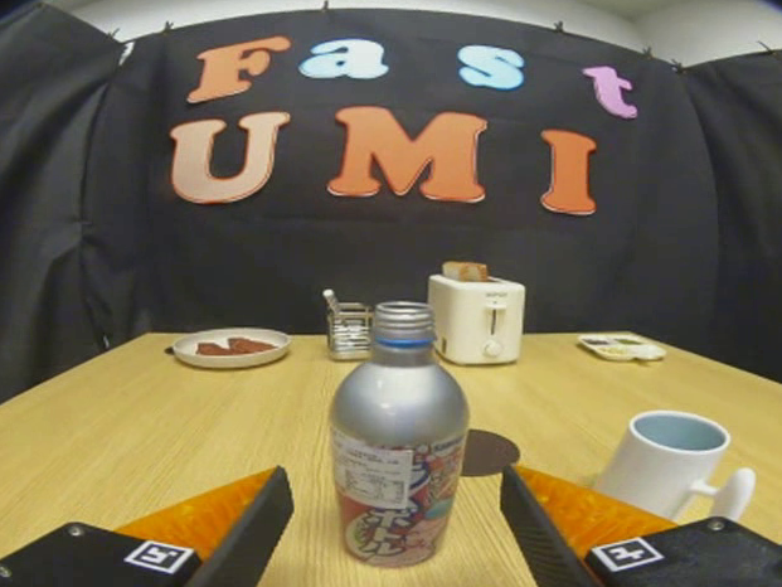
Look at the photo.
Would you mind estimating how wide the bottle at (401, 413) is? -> Roughly 6 cm.
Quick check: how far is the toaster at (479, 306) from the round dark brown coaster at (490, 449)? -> About 28 cm.
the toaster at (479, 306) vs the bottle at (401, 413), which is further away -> the toaster
